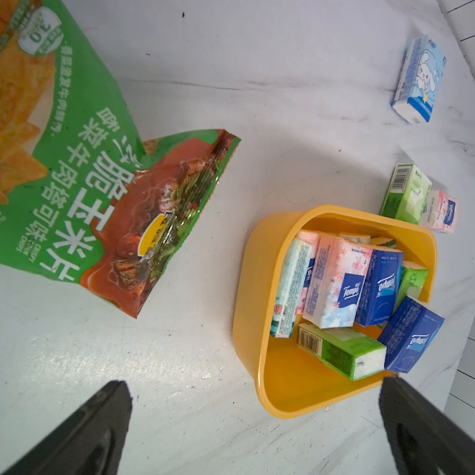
- approach-axis distance from fingertips to the shallow yellow plastic tub at (249, 329) (inches): 3.6
- approach-axis distance from fingertips to the crinkly green-and-orange snack bag at (68, 172) (inches): 2.2
- the crinkly green-and-orange snack bag at (68, 172) side relative to gripper (left/right): left
- Wrist-cam up/down from the gripper's centerline toward the crinkly green-and-orange snack bag at (68, 172): up
